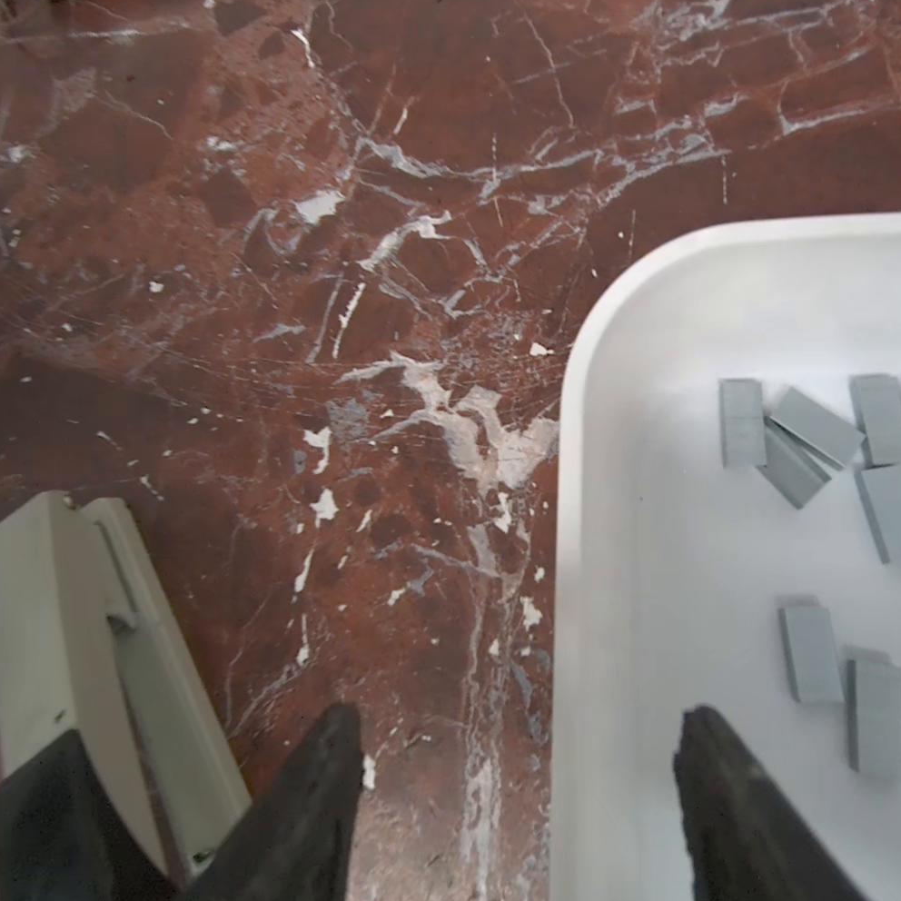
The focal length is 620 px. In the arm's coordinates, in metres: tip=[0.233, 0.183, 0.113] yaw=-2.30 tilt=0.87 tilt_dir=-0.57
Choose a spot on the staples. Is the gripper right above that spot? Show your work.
Staples: at (896, 515)
Where the gripper would land: (539, 711)
Error right in the image ≈ 0.102 m
Error up in the image ≈ 0.046 m
Image right, in the arm's axes = (cos(yaw), sin(yaw)) = (cos(-2.30), sin(-2.30)) = (-0.666, -0.746)
Image up, in the arm's axes = (-sin(yaw), cos(yaw)) = (0.746, -0.666)
Move = error right × image right + error up × image up = 0.102 × (-0.666, -0.746) + 0.046 × (0.746, -0.666) = (-0.034, -0.107) m
Target = tip + move = (0.233, 0.183) + (-0.034, -0.107) = (0.199, 0.076) m
Length of the move = √((-0.034)² + (-0.107)²) = 0.112 m
Lined up (within 0.02 m)? 0.112 ≥ 0.02, so no
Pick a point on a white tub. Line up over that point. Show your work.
White tub: at (607, 327)
Where the gripper would land: (539, 711)
Error right in the image ≈ 0.020 m
Error up in the image ≈ 0.083 m
Image right, in the arm's axes = (cos(yaw), sin(yaw)) = (cos(-2.30), sin(-2.30)) = (-0.666, -0.746)
Image up, in the arm's axes = (-sin(yaw), cos(yaw)) = (0.746, -0.666)
Move = error right × image right + error up × image up = 0.020 × (-0.666, -0.746) + 0.083 × (0.746, -0.666) = (0.049, -0.070) m
Target = tip + move = (0.233, 0.183) + (0.049, -0.070) = (0.282, 0.113) m
Length of the move = √(0.049² + (-0.070)²) = 0.085 m
Lined up before moving (within 0.02 m)? 0.085 ≥ 0.02, so no
